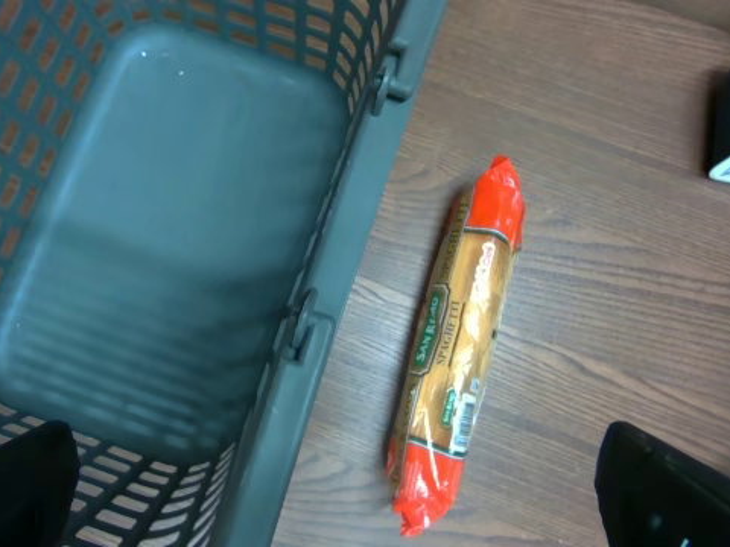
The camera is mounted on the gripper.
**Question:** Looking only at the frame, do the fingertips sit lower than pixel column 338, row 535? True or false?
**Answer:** False.

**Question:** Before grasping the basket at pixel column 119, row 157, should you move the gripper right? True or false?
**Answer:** False.

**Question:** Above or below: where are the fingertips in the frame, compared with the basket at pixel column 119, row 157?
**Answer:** The fingertips appear below the basket at pixel column 119, row 157 in the frame.

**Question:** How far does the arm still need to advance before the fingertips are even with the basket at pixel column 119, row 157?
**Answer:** Still 37.0 centimeters.

